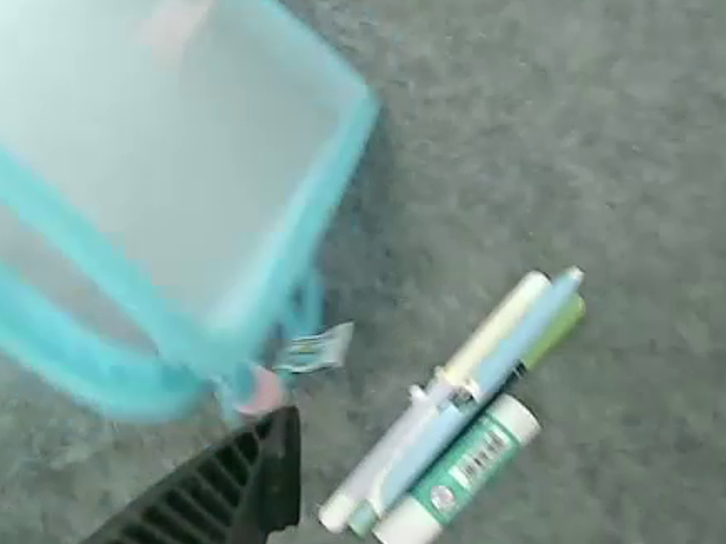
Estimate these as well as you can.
Depth difference? the surface at <468, 75> vs. the surface at <182, 536>. Don't use digits.
=> twenty-five centimetres
Is the surface at <685, 159> out past 30 centimetres from the camera?
=> yes
From the camera, how far is the surface at <668, 352>? Don't use digits.
=> thirty-four centimetres
Next, the distance between the surface at <543, 272> and the surface at <685, 159>. Don't use digits.
=> nine centimetres
What distance separates the surface at <723, 366> from the camera? Don't use digits.
=> thirty-four centimetres
The surface at <393, 142> is how far from the camera? Don't use digits.
=> thirty-four centimetres
For this image, determine the depth of the surface at <543, 272>. Don't use digits.
=> thirty-four centimetres
How far is the surface at <668, 352> to the surface at <468, 75>? Don't use digits.
=> fifteen centimetres
